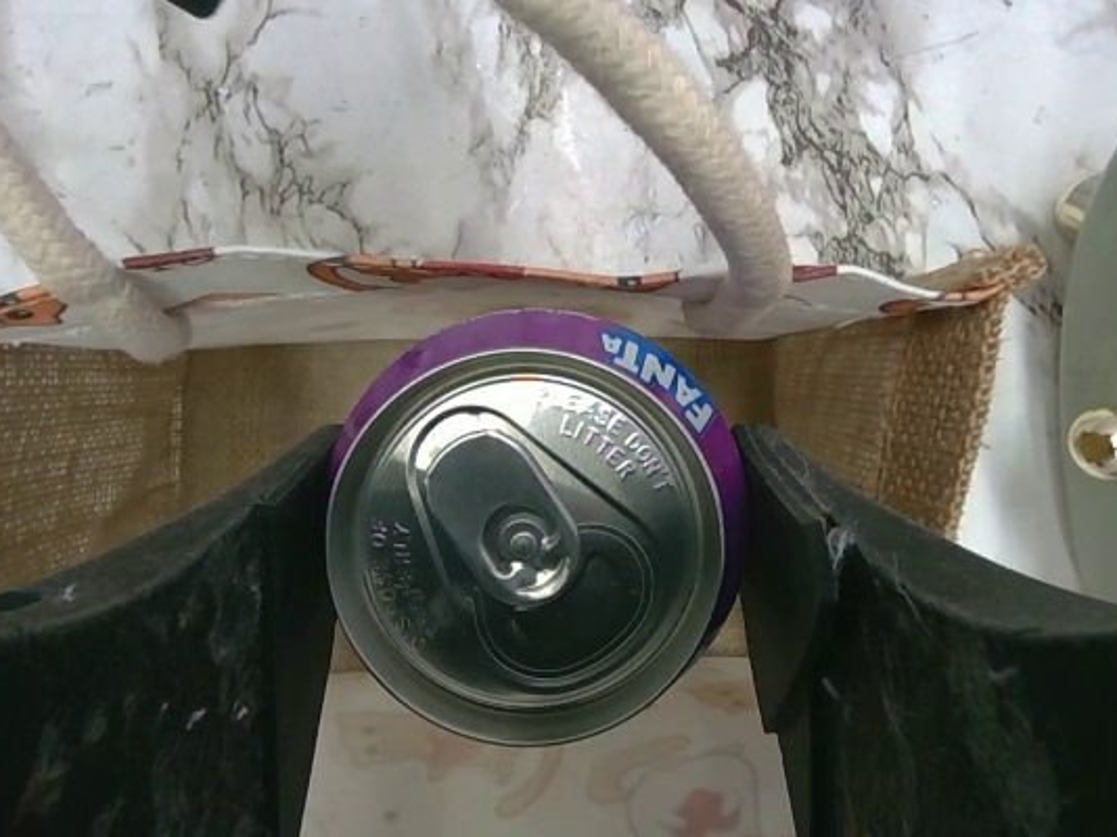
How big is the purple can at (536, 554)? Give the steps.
Real size ≈ 6.0 cm
Edge pixels: (536, 310), (536, 743)
Size in pixels = 743 − 310 = 433 px
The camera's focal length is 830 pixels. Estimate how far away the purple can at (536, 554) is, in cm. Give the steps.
Depth = focal length × real size ÷ size in pixels = 830 × 6.0 ÷ 433 = 11.5 cm
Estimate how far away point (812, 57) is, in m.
0.298
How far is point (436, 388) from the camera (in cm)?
11.1
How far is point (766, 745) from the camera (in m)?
0.205
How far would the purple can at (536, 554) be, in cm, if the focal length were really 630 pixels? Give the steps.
Depth = focal length × real size ÷ size in pixels = 630 × 6.0 ÷ 433 = 8.7 cm
